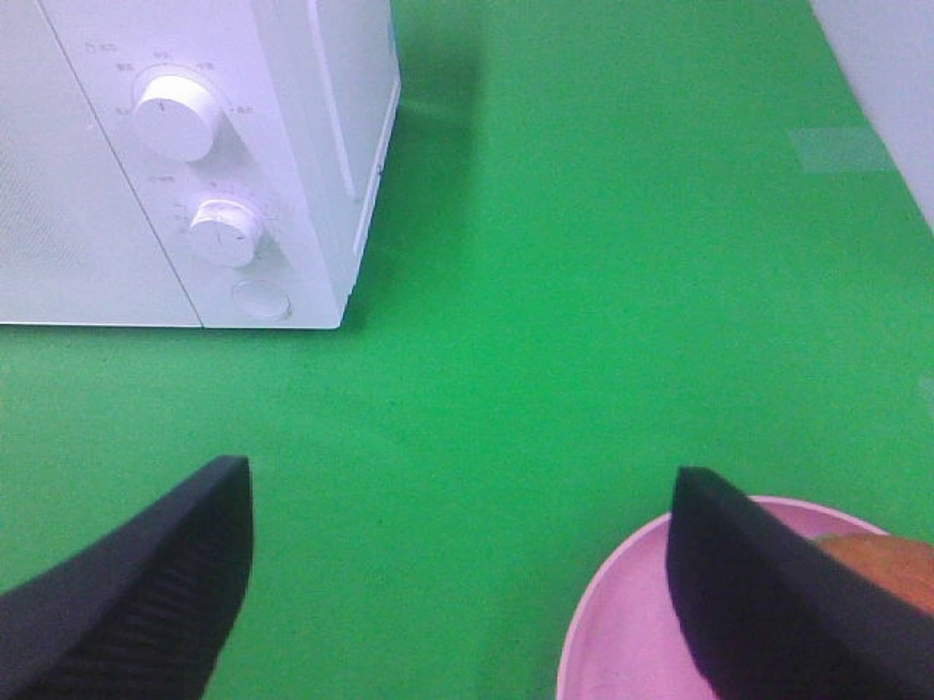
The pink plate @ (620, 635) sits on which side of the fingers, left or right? right
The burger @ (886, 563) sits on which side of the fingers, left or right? right
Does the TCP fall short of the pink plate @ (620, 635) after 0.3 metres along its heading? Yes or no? no
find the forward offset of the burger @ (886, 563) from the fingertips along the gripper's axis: 0.123 metres
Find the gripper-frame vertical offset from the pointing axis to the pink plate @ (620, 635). down 0.194 metres
